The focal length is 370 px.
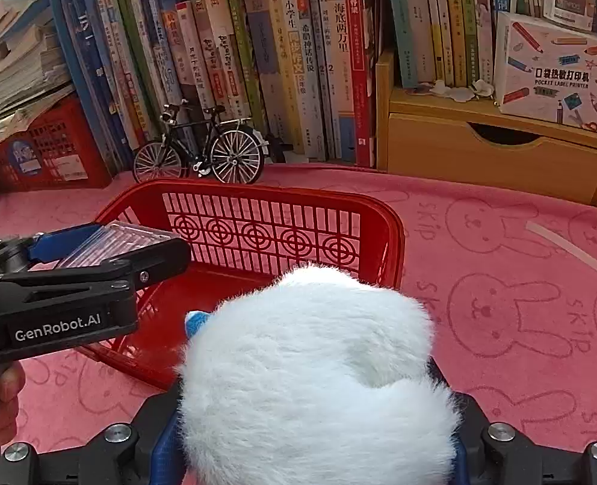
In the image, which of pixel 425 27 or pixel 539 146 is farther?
pixel 425 27

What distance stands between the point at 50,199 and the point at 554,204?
2.160 feet

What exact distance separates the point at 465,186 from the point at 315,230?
0.607 feet

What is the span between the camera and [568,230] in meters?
0.292

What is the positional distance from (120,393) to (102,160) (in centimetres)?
33.7

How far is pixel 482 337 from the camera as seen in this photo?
0.235 meters

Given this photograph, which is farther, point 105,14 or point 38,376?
point 105,14

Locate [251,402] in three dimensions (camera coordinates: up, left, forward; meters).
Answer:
(-0.035, 0.011, 0.076)

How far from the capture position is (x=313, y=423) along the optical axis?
70 millimetres

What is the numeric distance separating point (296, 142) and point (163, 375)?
33.8cm

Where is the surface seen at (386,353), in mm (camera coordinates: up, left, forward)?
(-27, -21, 85)

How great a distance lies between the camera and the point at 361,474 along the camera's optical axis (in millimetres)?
64

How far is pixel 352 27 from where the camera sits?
29.0cm

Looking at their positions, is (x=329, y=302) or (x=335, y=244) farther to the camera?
(x=335, y=244)

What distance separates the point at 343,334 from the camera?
8.7cm

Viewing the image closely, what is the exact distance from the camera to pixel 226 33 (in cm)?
34.3

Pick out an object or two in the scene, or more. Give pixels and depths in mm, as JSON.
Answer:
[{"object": "fluffy white plush toy", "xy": [312, 400], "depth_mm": 73}, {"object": "pink rabbit-print table mat", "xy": [552, 340], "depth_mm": 221}, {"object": "white plastic strip", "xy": [595, 262], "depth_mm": 257}]

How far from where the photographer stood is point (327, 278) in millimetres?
109
